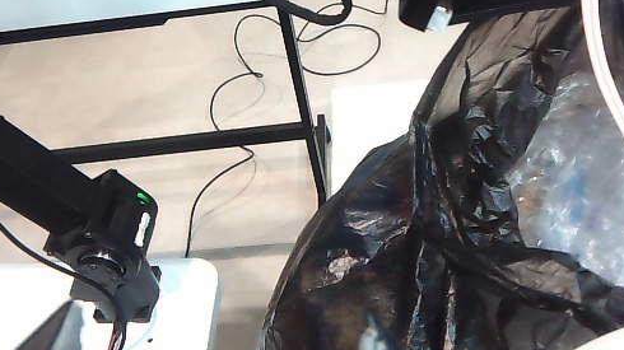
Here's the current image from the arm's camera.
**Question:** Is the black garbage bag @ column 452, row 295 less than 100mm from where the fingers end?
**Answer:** No.

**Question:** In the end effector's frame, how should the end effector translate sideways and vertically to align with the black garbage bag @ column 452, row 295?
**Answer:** Right 104mm, down 177mm.

